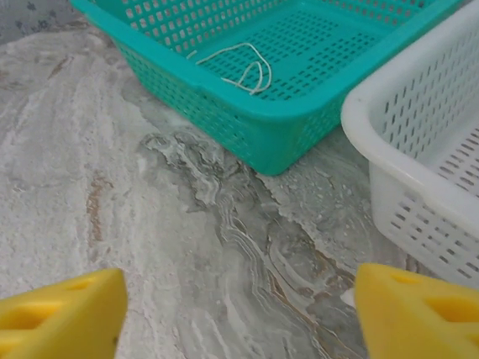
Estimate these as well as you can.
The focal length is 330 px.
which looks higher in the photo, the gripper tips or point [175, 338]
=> The gripper tips.
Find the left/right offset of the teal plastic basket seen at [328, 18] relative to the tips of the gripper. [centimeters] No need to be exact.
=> 13 cm right.
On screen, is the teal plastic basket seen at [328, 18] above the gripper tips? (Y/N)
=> Y.
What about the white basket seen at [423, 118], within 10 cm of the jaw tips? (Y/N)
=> N.
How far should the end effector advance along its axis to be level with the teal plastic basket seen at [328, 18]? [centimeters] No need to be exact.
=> 43 cm.
